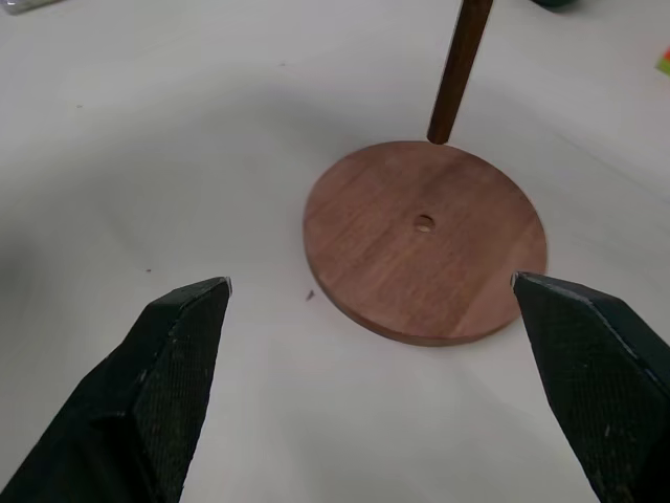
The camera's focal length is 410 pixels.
camera proximity pixel 188,348 vs pixel 517,198:
Pixel 188,348.
straight-line distance pixel 389,189 to pixel 517,198:
7.9 centimetres.
pixel 389,189 depth value:
25.3 centimetres.
far object pixel 641,406 vs pixel 181,296:
Pixel 181,296.
3D dist pixel 559,369 to pixel 188,348:
7.2 centimetres.
pixel 174,447 z distance from camera:
6.8 centimetres.
pixel 559,369 distance from viewpoint:
8.2 centimetres.
